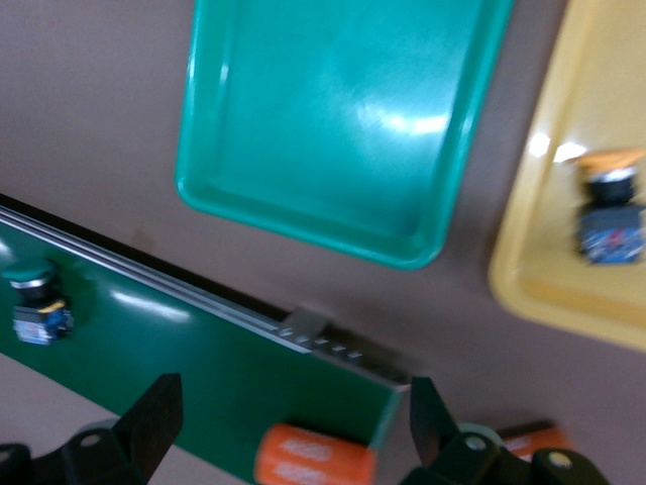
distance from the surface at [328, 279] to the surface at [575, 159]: 22.2cm.
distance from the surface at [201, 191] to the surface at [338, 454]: 26.2cm.
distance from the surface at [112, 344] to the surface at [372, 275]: 25.5cm.
